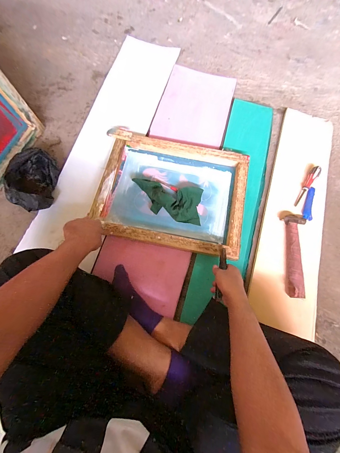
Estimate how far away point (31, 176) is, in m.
0.626
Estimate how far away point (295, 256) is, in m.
0.646
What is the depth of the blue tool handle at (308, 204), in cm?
73.2
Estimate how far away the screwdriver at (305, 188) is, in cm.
74.4
